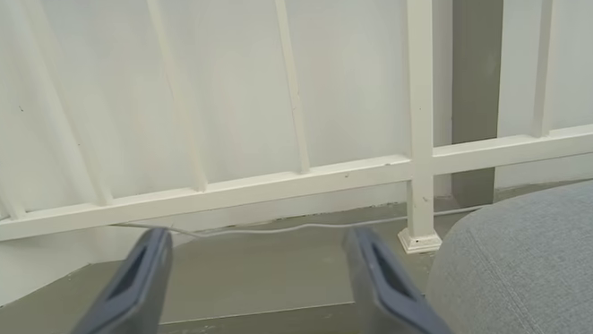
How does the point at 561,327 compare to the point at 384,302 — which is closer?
the point at 384,302

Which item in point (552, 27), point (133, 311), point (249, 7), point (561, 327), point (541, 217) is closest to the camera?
point (133, 311)

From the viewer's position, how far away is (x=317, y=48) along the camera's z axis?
942 millimetres

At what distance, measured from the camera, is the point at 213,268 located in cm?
85.5

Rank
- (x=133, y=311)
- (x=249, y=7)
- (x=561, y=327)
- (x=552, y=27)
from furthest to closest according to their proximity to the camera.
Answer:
(x=249, y=7) > (x=552, y=27) > (x=561, y=327) > (x=133, y=311)

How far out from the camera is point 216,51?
36.52 inches

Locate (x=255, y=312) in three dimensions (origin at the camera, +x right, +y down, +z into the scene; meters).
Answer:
(-0.068, 0.245, 0.722)

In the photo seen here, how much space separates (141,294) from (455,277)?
0.406 meters

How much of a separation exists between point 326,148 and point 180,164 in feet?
1.100

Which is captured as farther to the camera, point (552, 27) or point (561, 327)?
point (552, 27)

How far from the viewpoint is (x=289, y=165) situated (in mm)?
1025

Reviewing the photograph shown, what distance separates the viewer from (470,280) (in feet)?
1.341

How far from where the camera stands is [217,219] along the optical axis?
1025 mm

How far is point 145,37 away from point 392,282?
908mm

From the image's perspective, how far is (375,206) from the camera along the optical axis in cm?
98.5

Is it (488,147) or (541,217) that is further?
(488,147)

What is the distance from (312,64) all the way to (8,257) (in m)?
0.753

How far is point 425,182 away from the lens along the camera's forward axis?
0.786 meters

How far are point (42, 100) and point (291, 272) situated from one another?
23.67 inches

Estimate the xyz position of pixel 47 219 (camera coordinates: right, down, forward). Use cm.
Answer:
(-47.5, 9.9, 78.3)

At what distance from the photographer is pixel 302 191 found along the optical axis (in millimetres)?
779

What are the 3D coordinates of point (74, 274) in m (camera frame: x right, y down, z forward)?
(-0.498, 0.241, 0.921)

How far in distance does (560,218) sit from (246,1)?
701 mm
